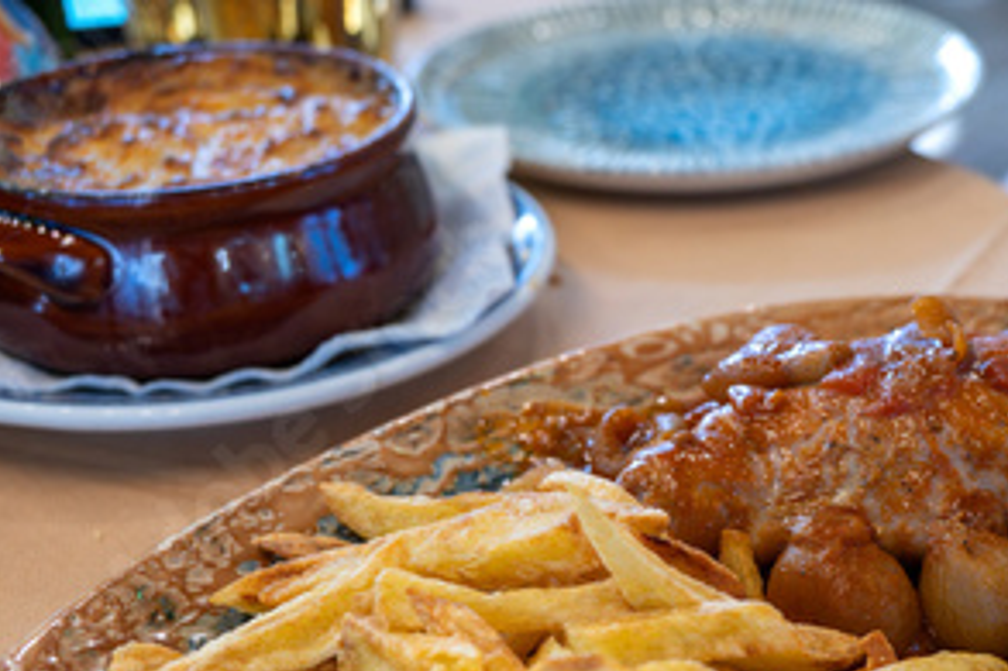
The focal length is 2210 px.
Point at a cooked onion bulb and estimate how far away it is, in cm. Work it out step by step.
Pixel: (844, 579)
Edges: (789, 545), (920, 627)
Apparent size = √((920 − 789)² + (627 − 545)²) = 155 px
Physical size ≈ 3.0 cm
Distance from the camera = focal length × physical size ÷ apparent size = 2210 × 3.0 ÷ 155 = 42.8 cm
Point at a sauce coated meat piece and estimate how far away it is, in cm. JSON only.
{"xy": [892, 435], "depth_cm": 45.2}
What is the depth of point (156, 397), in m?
0.520
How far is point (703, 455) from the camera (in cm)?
45.9
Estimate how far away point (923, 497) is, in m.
0.449
